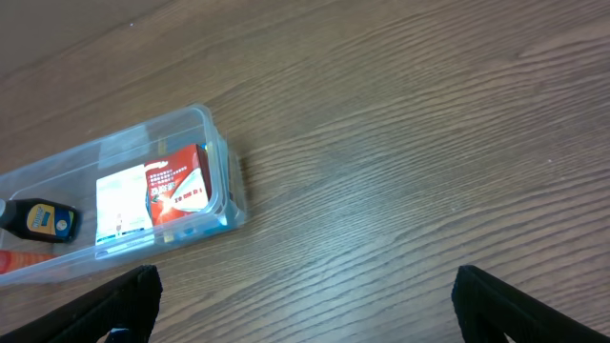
**Question:** How big is the sideways gap from the hand to the red packet near [178, 171], and which way? In centimetres, please. A rough figure will do. Return JSON. Use signs: + is right.
**Answer:** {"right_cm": -14}

**Question:** left shift needed to align gripper with the container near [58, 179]? Return JSON.
**Answer:** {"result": true}

**Question:** find the forward offset of the red packet near [178, 171] from the fingertips along the approach axis
In centimetres, please. A rough figure will do. Return JSON.
**Answer:** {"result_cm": 25}

